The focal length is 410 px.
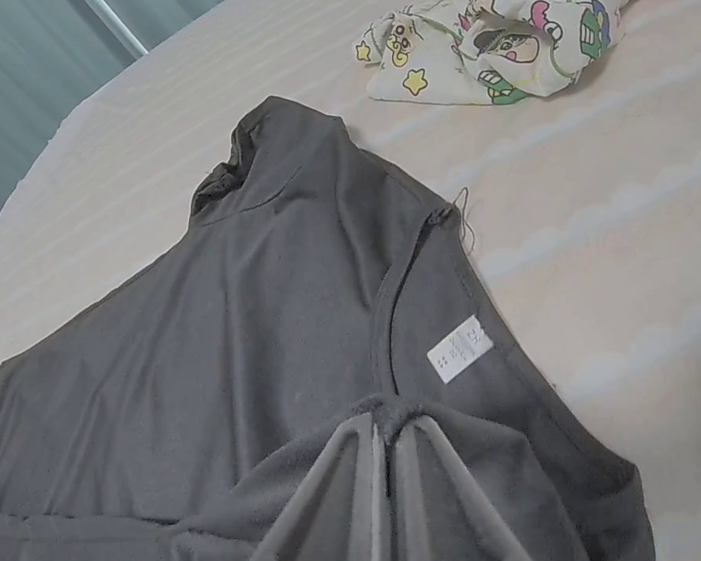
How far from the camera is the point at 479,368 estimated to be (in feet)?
0.639

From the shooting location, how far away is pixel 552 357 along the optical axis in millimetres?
182

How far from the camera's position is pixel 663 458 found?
0.450 ft

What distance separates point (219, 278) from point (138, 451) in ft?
0.459

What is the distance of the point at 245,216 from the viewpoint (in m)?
0.340

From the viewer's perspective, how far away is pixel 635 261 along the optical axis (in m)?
0.179

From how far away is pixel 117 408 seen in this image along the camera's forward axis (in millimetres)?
300

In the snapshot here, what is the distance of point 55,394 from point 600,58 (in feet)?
1.865

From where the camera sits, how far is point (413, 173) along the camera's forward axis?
0.923ft

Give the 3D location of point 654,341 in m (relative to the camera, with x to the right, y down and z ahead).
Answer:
(0.137, 0.033, 0.160)

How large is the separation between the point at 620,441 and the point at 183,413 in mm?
252

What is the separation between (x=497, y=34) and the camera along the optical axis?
26.4 centimetres

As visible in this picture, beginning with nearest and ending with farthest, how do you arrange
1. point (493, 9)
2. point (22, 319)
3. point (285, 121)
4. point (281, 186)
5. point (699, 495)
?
point (699, 495)
point (493, 9)
point (281, 186)
point (285, 121)
point (22, 319)

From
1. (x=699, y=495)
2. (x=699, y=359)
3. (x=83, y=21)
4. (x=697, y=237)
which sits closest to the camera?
(x=699, y=495)

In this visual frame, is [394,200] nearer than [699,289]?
No

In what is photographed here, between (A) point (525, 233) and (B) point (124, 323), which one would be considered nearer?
(A) point (525, 233)

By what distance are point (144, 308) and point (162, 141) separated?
0.333 m

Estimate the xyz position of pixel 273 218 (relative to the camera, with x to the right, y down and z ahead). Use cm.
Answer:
(-6.2, -4.8, 32.1)

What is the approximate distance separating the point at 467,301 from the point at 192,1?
5.403ft

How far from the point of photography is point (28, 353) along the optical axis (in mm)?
422

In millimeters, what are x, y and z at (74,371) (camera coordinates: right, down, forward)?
(-265, 95, 358)

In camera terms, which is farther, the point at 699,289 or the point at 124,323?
the point at 124,323

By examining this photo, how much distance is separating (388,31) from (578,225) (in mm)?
259
